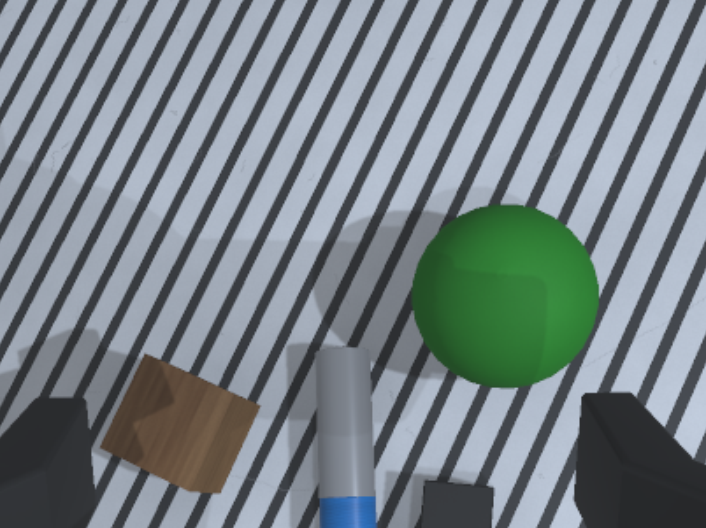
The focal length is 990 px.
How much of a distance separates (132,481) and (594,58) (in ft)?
0.716

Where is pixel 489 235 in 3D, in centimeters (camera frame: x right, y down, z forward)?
(3.9, -0.8, 28.5)

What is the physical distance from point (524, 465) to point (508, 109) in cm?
12.4

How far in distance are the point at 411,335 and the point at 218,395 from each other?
0.231ft

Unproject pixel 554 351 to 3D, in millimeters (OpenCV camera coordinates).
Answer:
(58, 25, 284)

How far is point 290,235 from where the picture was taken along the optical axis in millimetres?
352

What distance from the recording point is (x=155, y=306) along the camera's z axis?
354 mm

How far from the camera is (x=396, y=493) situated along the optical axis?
1.061 feet

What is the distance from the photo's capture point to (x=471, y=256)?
283mm

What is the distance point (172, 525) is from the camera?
33.3cm

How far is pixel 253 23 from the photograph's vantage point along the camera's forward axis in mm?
375

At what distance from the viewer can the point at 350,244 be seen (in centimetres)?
34.8

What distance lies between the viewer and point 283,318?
0.345m

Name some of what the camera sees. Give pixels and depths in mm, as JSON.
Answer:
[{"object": "ball", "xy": [504, 295], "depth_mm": 277}, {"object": "battery", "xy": [345, 449], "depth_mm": 312}]
